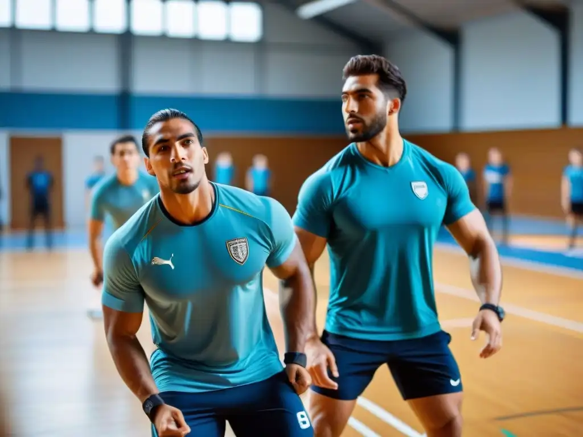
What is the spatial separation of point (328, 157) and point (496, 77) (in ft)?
26.9

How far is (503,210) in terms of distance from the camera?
59.2 ft

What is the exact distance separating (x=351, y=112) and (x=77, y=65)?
24.2m

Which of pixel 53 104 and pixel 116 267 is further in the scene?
pixel 53 104

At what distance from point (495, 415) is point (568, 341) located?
2.90 meters

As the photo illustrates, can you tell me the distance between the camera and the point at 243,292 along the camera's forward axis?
3.09 m

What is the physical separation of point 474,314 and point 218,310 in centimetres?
797

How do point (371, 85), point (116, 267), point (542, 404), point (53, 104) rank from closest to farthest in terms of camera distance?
1. point (116, 267)
2. point (371, 85)
3. point (542, 404)
4. point (53, 104)

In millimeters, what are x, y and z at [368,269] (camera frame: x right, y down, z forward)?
(371, 247, 3879)

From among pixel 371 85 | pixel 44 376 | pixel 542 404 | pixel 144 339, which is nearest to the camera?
pixel 371 85

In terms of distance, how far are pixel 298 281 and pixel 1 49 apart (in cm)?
2472

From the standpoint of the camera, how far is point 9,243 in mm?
20938

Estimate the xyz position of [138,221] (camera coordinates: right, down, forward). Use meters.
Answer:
(-0.59, 0.01, 3.10)

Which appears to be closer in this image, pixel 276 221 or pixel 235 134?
pixel 276 221

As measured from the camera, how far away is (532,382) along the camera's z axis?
23.4ft

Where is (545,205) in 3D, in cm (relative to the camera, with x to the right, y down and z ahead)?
(766, -40, 2433)

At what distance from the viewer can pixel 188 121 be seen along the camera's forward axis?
3090mm

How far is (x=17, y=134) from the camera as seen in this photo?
2592cm

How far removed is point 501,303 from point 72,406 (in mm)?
6425

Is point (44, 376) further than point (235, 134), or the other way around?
point (235, 134)

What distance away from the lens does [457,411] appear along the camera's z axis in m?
3.85

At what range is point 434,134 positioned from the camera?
2856cm

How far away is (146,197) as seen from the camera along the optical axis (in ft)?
28.8
